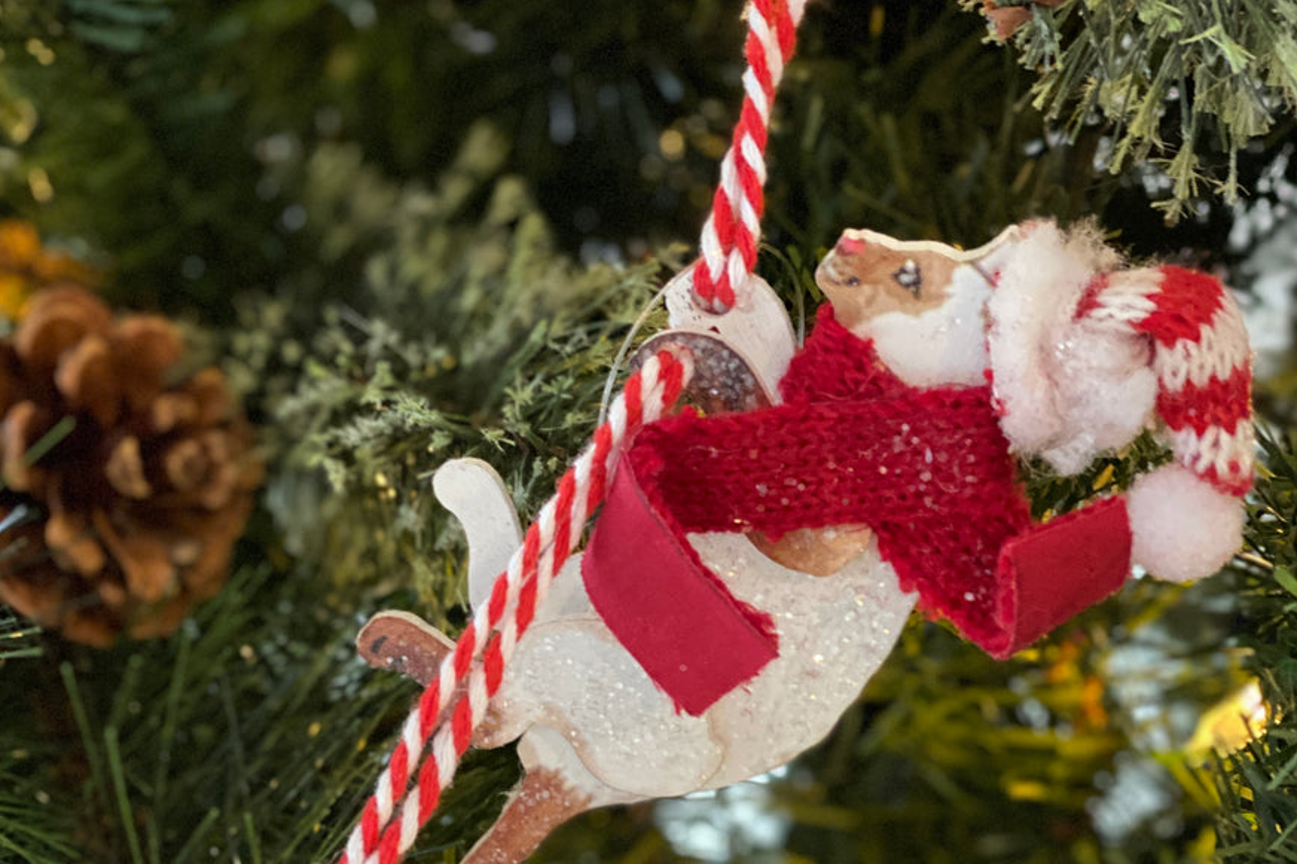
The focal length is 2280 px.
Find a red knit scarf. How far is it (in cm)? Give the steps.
Position in the image: (854, 472)
Edges: (662, 420), (1028, 521)
Size in the image = √((1028 - 662)² + (521 - 420)²) = 380 px
Real size ≈ 3.5 cm
Depth = focal length · real size / size in the image = 2280 · 3.5 / 380 = 21.0 cm
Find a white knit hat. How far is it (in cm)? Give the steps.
Position in the image: (1125, 382)
Edges: (1015, 231), (1238, 545)
Size in the image = √((1238 - 1015)² + (545 - 231)²) = 385 px
Real size ≈ 3.5 cm
Depth = focal length · real size / size in the image = 2280 · 3.5 / 385 = 20.7 cm
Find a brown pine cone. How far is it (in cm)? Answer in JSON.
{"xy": [89, 467], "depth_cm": 27.0}
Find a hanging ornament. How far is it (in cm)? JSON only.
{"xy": [838, 531], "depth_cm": 21.6}
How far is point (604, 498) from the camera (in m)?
0.213
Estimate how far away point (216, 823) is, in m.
0.247
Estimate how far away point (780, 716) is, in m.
0.221
